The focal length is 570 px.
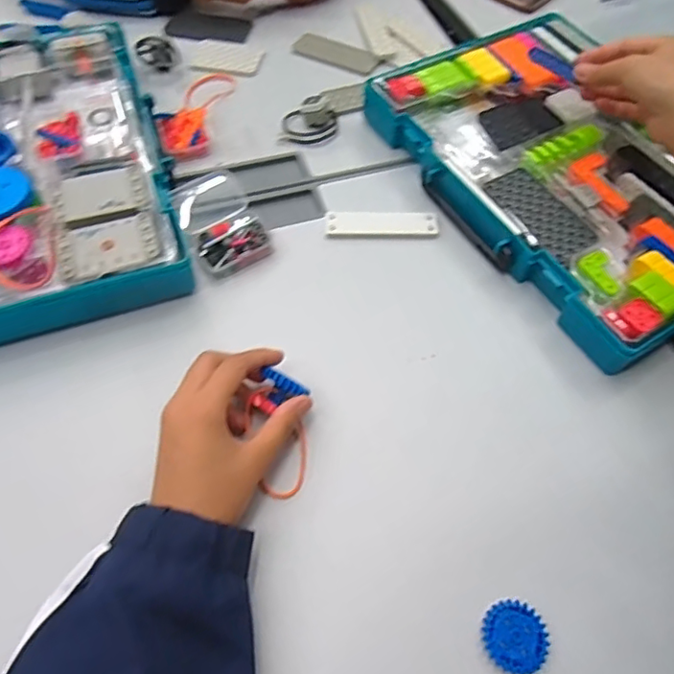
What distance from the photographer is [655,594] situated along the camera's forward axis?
1.170 ft

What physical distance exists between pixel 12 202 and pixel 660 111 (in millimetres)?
522

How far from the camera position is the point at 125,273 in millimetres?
432

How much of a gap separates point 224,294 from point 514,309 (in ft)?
0.794

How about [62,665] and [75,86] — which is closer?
[62,665]

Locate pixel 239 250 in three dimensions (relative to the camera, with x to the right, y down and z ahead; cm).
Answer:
(-8.3, -7.3, 47.8)

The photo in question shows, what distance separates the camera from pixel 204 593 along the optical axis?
31.5 centimetres

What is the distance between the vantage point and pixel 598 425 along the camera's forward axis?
0.417 m

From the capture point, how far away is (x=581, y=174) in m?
0.501

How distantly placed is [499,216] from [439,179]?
0.229ft

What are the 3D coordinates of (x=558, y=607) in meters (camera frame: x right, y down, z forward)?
(0.141, 0.172, 0.365)

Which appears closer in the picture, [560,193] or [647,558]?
[647,558]

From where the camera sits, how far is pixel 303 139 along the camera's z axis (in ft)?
1.889

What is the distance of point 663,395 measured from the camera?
43.5cm

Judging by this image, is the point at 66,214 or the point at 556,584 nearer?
the point at 556,584

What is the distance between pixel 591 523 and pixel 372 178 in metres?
0.351

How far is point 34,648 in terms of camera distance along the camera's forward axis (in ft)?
1.021

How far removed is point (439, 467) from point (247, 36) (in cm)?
55.2

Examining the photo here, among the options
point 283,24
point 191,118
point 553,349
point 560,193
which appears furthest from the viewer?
point 283,24

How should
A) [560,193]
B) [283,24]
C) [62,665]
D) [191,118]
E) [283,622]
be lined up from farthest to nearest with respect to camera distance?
[283,24] > [191,118] > [560,193] > [283,622] > [62,665]

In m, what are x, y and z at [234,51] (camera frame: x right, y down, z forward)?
(-0.118, -0.329, 0.649)

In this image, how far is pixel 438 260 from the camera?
1.613 ft

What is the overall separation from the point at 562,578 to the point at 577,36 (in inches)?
21.33
